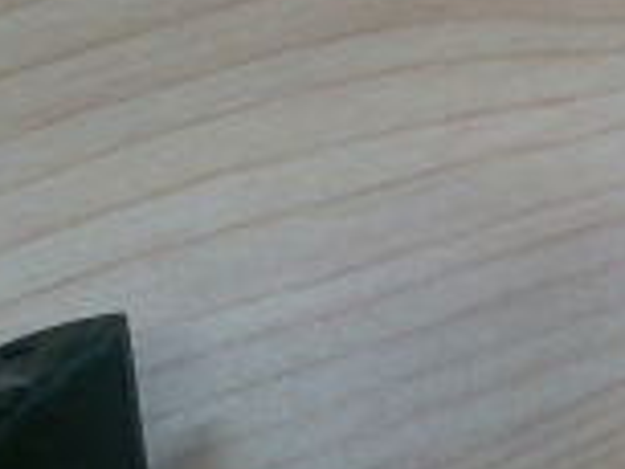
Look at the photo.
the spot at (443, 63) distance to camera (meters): 0.13
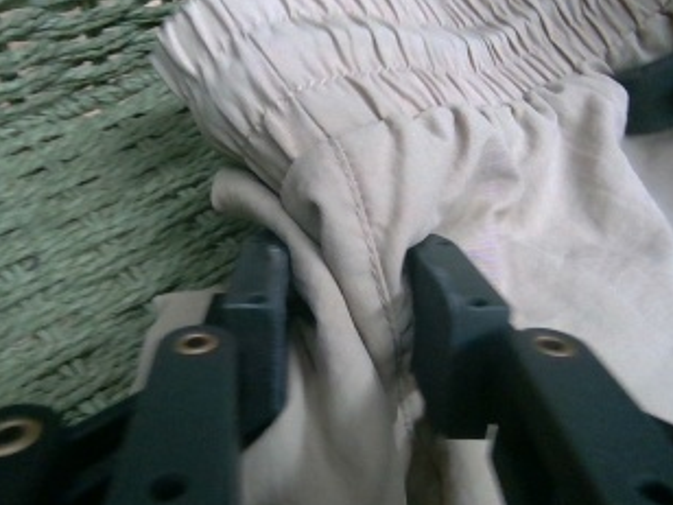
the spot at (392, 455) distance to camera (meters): 0.09
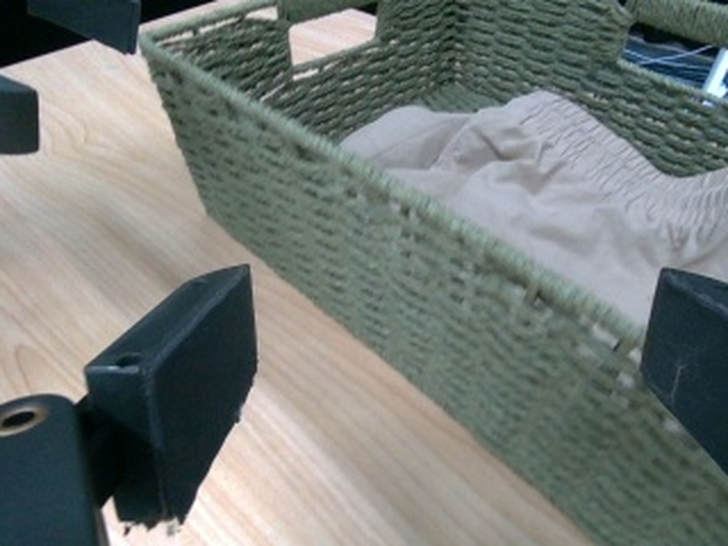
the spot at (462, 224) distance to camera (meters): 0.15
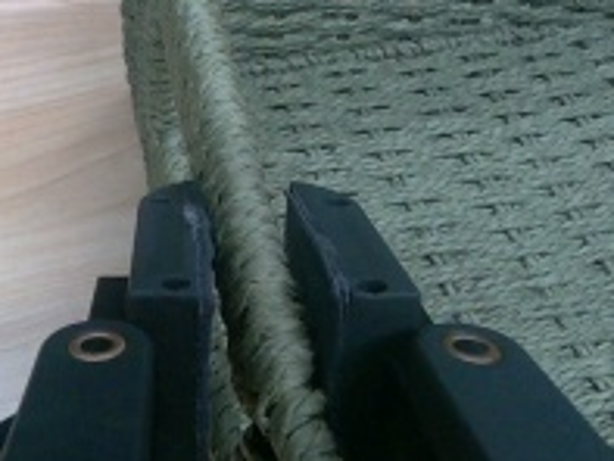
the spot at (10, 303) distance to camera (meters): 0.20
